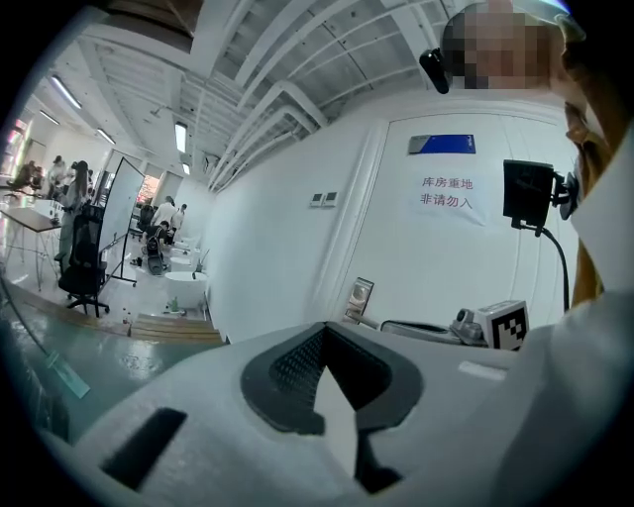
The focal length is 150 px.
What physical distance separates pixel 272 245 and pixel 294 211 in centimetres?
29.4

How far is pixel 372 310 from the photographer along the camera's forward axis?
51.4cm

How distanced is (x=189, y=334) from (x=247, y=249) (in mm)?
1258

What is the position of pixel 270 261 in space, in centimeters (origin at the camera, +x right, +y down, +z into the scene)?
(-34.3, 6.6, 102.5)

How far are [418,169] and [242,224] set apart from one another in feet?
5.792

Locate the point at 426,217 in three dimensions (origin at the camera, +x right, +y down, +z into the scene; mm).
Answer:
(381, -126, 461)

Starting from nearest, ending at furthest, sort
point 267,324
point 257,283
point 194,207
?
point 267,324 → point 257,283 → point 194,207

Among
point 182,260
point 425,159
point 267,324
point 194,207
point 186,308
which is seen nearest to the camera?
point 425,159

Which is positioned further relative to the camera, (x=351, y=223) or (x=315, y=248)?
(x=315, y=248)

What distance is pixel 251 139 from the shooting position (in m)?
1.416

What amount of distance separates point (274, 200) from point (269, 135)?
115.8 cm

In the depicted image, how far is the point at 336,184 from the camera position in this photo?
788mm

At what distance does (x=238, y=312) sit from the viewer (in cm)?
121.3

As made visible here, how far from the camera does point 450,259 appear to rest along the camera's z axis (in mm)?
385

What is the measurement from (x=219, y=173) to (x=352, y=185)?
11.669 ft

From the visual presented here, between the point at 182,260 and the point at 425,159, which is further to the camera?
the point at 182,260

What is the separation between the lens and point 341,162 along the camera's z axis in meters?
0.808

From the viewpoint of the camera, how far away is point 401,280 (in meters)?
0.476

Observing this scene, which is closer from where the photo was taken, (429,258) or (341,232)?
(429,258)

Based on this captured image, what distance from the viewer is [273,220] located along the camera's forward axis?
3.772 ft

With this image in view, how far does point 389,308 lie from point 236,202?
254.7 centimetres

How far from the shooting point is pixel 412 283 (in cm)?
45.0

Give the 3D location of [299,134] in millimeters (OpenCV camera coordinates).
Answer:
(-193, -1153, 1224)
